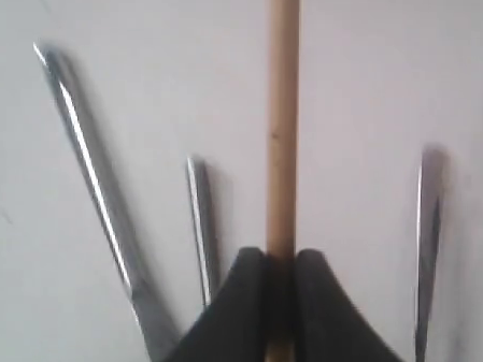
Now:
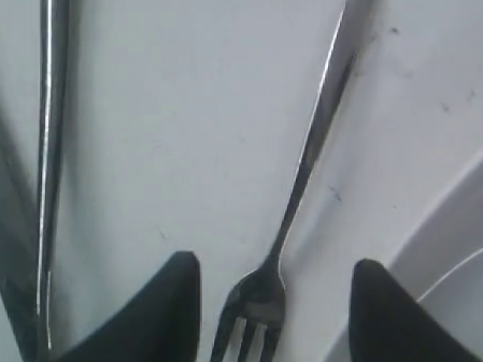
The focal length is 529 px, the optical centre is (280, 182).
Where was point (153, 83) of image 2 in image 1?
hidden
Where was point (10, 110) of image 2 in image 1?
[177, 307]
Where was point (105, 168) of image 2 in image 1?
hidden
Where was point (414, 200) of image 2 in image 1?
out of view
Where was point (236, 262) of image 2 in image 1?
out of view
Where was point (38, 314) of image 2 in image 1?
out of view
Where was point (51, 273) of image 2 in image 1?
out of view
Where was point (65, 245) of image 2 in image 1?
out of view
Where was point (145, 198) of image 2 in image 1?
hidden
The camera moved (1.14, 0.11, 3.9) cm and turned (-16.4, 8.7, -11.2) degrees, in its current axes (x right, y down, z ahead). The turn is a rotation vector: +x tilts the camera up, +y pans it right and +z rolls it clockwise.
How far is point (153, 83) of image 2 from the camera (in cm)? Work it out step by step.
Match in image 1: hidden, so can't triangulate
Depth ~ 18.6 cm
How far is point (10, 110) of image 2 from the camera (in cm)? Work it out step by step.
Match in image 1: (177, 307)
Lens distortion: small
Corrected for the turn = (177, 307) rotated by (16.4, -8.7, 11.2) degrees = (85, 125)
Parallax in x = 85 - 10 = 75 px
Pixels from centre = 85 - 280 = -195 px
Depth = (focal length * move right - pixels from centre * move ahead) / parallax = (529 * 1.14 - (-195) * 3.9) / 75 = (603.06 - (-760.5)) / 75 = 1363.56 / 75 = 18.2 cm
